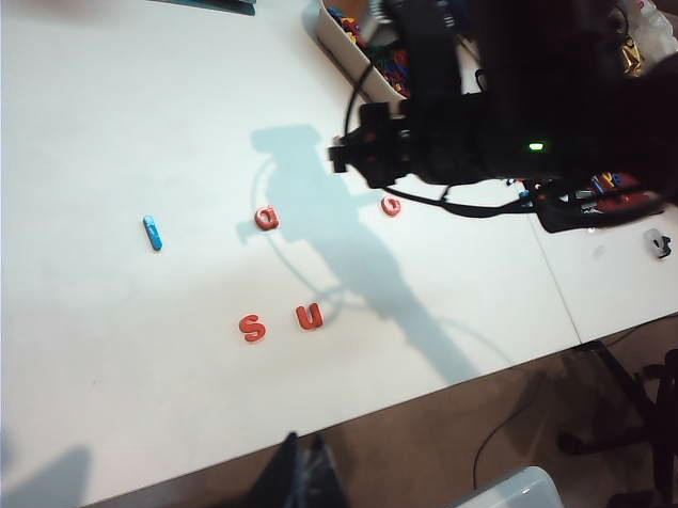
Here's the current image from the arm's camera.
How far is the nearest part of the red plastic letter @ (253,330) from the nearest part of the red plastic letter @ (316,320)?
3.5 cm

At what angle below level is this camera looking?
54 degrees

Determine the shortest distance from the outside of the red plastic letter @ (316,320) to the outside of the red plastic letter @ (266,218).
8.3 cm

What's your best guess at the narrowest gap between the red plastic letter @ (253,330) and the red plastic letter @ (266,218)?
9.0 cm

